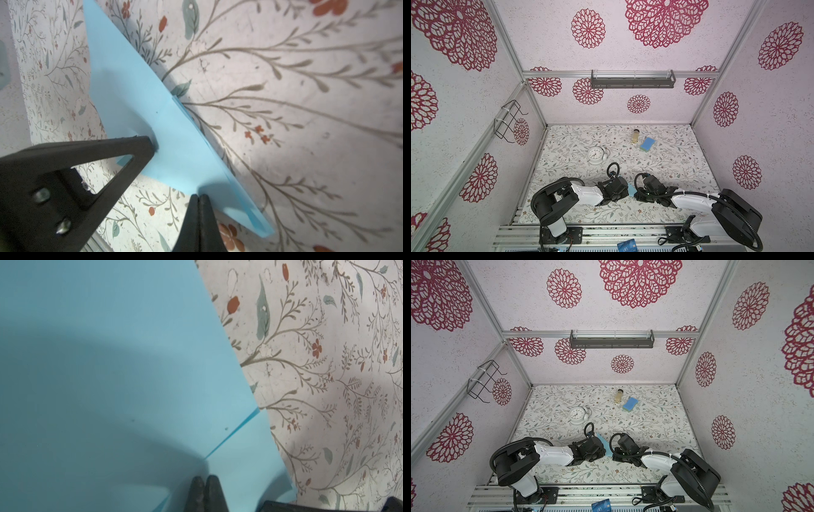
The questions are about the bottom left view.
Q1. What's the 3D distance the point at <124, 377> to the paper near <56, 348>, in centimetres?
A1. 2.1 cm

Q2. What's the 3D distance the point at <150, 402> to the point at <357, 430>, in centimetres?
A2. 24.2 cm

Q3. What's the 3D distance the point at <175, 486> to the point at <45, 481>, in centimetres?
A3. 4.8 cm

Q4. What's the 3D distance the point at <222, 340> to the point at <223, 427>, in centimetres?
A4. 4.1 cm

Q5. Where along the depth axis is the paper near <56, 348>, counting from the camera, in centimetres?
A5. 6.1 cm

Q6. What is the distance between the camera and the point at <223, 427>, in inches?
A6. 4.1 in

